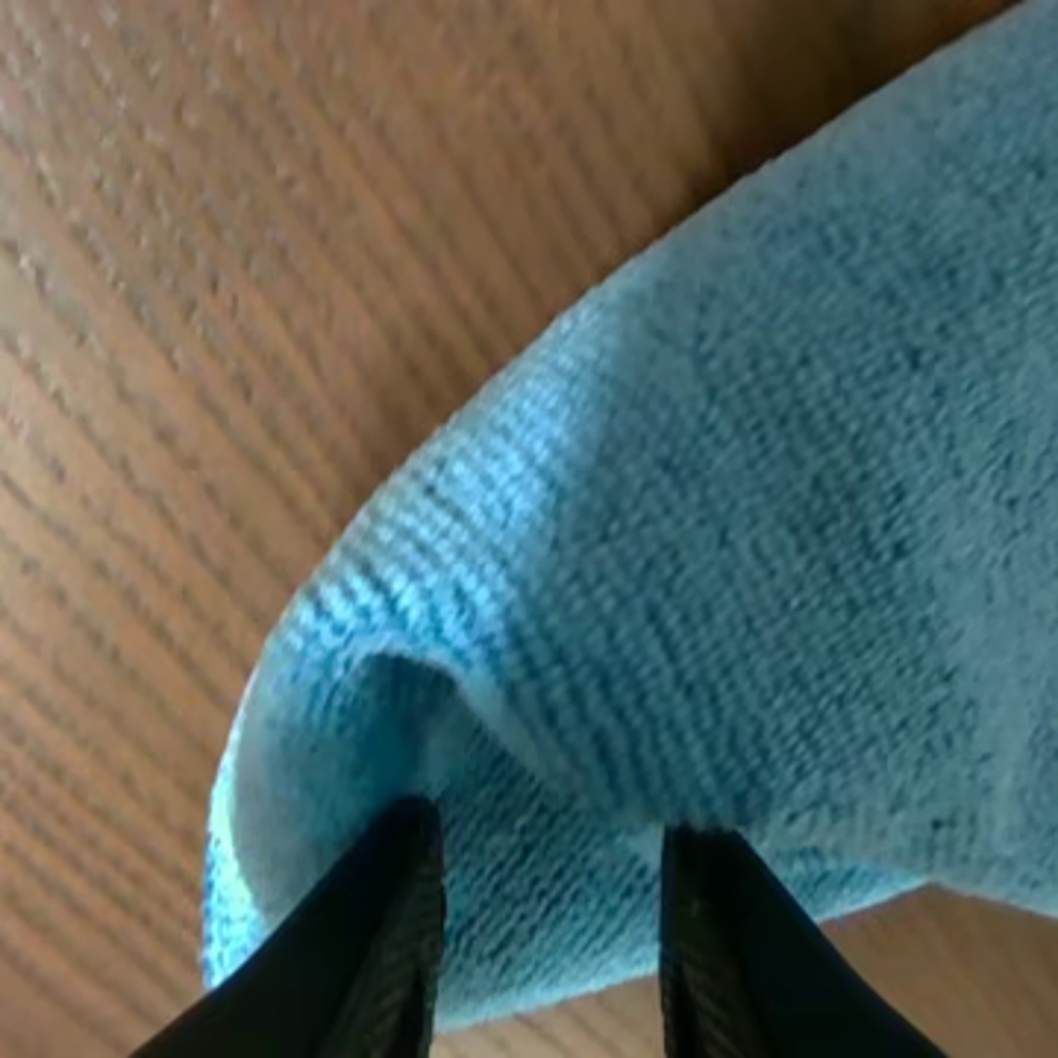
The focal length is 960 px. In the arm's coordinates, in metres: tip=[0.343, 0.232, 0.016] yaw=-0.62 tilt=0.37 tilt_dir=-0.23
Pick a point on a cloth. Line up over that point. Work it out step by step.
Cloth: pixel (933, 556)
Spot straight below the gripper: (540, 862)
Gap right in the image ≈ 0.040 m
Gap up in the image ≈ 0.030 m
Image right, in the arm's axes = (cos(yaw), sin(yaw)) = (cos(-0.62), sin(-0.62)) = (0.814, -0.581)
Image up, in the arm's axes = (-sin(yaw), cos(yaw)) = (0.581, 0.814)
Move = gap right × image right + gap up × image up = 0.040 × (0.814, -0.581) + 0.030 × (0.581, 0.814) = (0.050, 0.001) m
New position = tip + move = (0.343, 0.232) + (0.050, 0.001) = (0.393, 0.233) m
Distance to move = √(0.050² + 0.001²) = 0.050 m
Already lined up (within 0.02 m)? 0.050 ≥ 0.02, so no
